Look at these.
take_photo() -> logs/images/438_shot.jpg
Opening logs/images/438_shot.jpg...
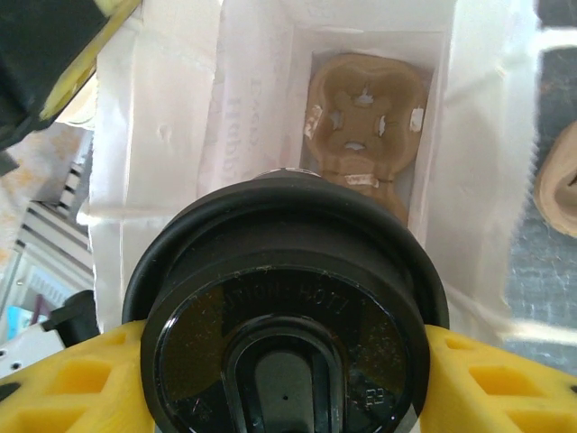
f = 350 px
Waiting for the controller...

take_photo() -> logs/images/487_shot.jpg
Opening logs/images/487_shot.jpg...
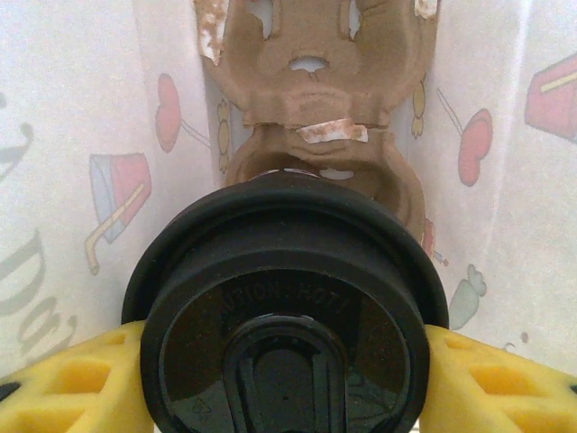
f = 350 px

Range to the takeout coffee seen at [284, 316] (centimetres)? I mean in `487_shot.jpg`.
7.4

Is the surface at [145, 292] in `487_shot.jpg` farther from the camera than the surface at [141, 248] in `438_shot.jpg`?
nope

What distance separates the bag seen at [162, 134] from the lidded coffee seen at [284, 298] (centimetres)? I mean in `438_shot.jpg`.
10.2

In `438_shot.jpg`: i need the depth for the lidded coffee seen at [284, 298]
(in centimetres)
7.5

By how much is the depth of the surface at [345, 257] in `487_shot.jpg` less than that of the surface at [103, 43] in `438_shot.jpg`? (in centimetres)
4.3

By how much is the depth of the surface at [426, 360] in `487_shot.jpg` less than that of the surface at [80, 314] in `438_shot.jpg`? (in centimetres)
27.5

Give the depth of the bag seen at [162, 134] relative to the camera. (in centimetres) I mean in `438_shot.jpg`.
14.6

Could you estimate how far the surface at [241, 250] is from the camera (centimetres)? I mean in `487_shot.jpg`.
7.3

